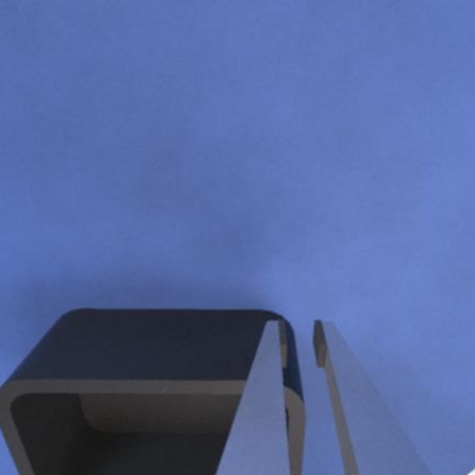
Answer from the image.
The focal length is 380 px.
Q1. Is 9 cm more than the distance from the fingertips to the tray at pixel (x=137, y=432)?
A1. No

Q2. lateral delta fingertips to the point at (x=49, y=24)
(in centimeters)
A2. 8.5 left

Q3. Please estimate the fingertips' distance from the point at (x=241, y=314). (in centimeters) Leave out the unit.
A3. 4.0

